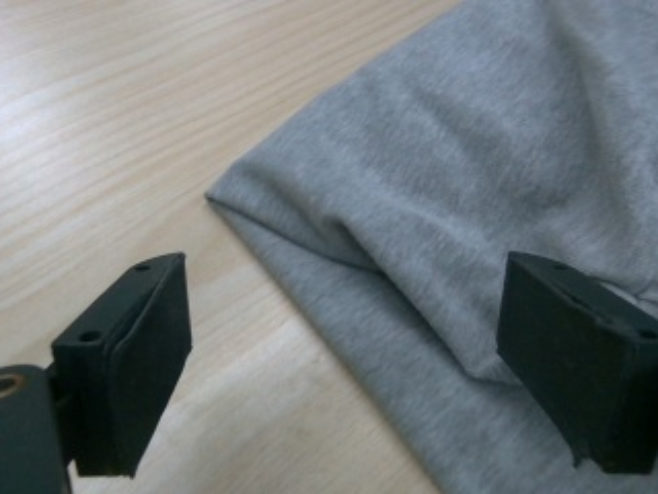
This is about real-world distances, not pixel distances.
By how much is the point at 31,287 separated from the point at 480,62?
0.656 ft

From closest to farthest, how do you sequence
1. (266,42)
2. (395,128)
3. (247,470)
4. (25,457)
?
(25,457)
(247,470)
(395,128)
(266,42)

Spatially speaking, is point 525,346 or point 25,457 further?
point 525,346

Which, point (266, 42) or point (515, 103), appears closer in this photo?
point (515, 103)

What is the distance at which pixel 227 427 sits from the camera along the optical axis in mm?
126

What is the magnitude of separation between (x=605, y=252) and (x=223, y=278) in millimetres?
133

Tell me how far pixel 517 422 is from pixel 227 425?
0.278 feet

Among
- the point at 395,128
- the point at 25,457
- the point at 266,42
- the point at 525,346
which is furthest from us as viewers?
the point at 266,42

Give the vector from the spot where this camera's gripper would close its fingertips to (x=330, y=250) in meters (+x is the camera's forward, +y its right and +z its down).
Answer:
(0.039, -0.005, -0.006)

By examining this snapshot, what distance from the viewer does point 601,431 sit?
6.5cm

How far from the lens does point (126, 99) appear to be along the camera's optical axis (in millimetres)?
196

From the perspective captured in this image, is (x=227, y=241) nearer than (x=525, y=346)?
No

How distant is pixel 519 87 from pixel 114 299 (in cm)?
18.7

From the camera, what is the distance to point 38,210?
0.16 m

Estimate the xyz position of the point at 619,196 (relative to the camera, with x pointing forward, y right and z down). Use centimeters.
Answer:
(16.5, 10.5, -1.8)

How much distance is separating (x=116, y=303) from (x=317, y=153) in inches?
4.39

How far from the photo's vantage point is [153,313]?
2.89 inches

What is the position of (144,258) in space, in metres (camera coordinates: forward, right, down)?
(0.153, -0.065, 0.004)

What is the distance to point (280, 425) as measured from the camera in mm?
128

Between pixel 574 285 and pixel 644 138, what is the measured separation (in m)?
0.13

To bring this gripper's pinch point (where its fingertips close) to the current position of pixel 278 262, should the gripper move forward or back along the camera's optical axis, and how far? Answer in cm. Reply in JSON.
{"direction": "forward", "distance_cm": 3.7}

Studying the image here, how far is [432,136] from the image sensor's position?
0.18 metres

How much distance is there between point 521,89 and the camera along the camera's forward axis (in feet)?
0.64

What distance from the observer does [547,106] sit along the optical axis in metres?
0.19

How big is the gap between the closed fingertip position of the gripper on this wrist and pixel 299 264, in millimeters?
39

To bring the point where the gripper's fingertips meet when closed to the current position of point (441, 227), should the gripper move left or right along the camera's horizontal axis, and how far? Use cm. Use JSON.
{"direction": "right", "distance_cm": 3.4}

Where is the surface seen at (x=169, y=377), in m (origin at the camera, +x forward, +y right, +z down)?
(0.080, -0.029, 0.024)
